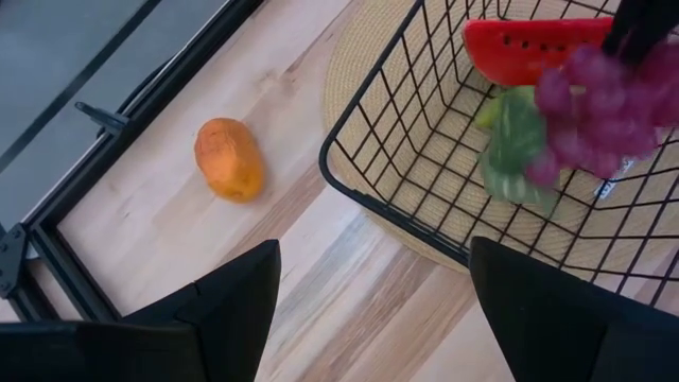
left or right of the jaws: the watermelon slice @ [515, 48]
Tell me briefly.
I'd say right.
What vertical correction in the tool frame aligns the tool tip with the watermelon slice @ [515, 48]? Tell me briefly.
Just 0.073 m up.
How far is the watermelon slice @ [515, 48] in front of your fingers, counting only the gripper's forward direction? Tell me briefly.
Approx. 0.217 m.
